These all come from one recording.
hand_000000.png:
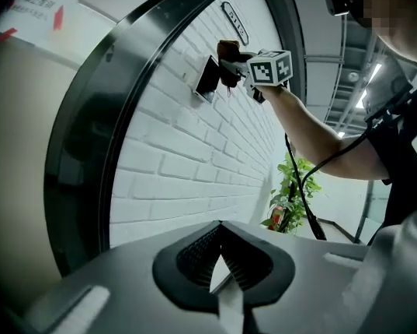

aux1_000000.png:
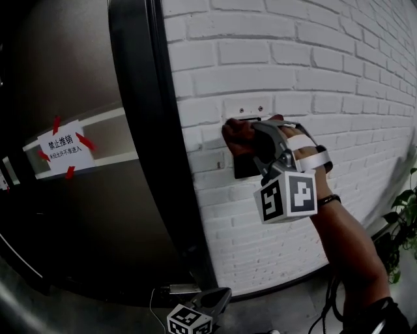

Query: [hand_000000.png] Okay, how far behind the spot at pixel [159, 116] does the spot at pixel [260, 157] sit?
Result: Around 0.659m deeper.
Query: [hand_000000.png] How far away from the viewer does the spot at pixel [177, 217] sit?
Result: That's 0.363m.
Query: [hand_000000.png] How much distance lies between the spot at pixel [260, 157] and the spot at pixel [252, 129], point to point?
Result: Close to 0.322m.
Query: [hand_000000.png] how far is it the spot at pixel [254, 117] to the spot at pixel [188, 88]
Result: 0.518m or so.
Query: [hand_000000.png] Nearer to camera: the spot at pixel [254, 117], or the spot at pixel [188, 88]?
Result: The nearer one is the spot at pixel [188, 88].
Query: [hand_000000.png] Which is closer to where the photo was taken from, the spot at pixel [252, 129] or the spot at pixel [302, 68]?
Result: The spot at pixel [252, 129] is in front.
